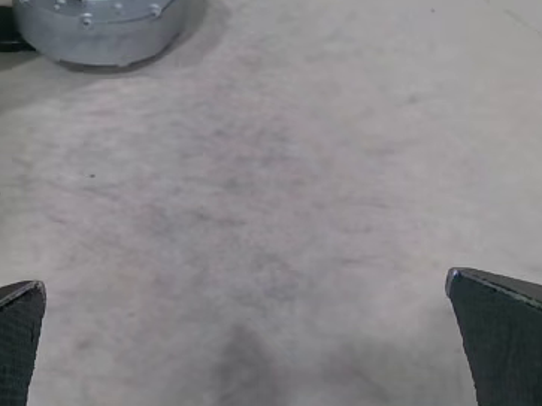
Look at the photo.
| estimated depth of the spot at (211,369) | 7.7 inches |
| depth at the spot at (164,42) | 12.4 inches |
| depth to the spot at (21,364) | 3.3 inches |
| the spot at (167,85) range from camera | 12.1 inches |
